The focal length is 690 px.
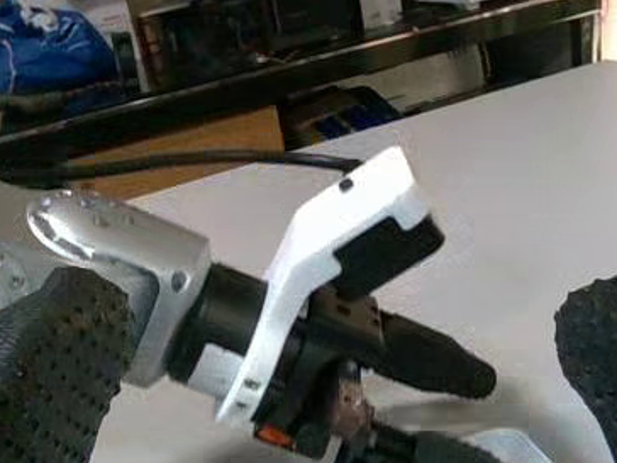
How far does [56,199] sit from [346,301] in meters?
0.107

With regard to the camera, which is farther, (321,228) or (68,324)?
(321,228)

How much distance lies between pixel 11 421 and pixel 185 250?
175mm

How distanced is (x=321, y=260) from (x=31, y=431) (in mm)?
151

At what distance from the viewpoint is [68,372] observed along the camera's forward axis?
8.1 centimetres

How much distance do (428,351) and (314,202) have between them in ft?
0.268

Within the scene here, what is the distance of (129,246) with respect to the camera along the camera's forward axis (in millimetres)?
230

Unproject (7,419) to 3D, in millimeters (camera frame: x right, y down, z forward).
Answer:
(-30, 19, 67)

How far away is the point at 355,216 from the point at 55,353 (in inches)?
5.71

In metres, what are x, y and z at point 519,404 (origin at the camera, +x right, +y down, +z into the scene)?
(0.092, 0.076, 0.294)

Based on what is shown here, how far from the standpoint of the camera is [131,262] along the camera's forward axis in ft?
0.742

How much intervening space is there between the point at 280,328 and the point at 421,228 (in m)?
0.057

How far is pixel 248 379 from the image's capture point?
22.9cm

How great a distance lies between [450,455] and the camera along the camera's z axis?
23.3 centimetres

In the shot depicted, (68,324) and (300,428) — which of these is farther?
(300,428)

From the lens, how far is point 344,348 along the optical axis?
0.771ft

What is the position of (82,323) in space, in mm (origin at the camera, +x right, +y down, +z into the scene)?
(-29, 12, 86)

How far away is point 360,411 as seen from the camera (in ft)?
0.767

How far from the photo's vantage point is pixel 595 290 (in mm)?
95

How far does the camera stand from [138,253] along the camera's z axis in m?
0.230

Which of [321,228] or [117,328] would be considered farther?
[321,228]
